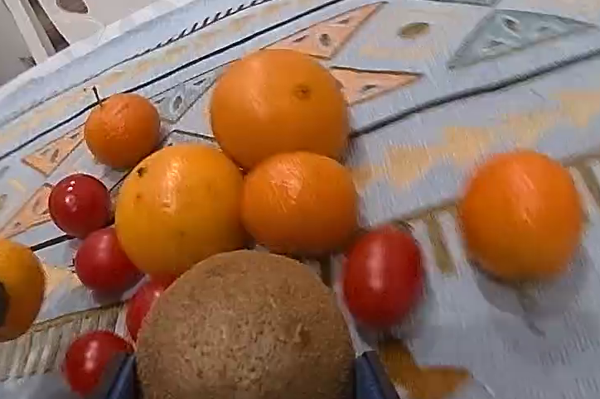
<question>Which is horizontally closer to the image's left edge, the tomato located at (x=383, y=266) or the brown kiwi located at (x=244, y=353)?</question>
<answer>The brown kiwi.</answer>
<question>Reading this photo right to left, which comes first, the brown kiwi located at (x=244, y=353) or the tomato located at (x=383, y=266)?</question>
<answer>The tomato.</answer>
